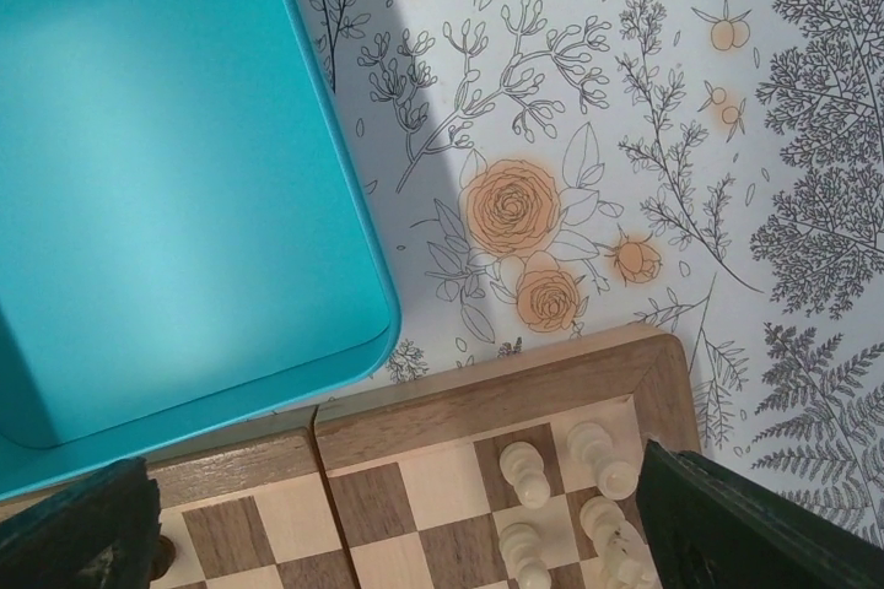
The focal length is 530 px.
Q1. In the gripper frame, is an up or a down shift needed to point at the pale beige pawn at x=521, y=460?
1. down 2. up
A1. 1.

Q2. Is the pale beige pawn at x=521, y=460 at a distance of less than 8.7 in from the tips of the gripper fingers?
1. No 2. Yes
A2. 2.

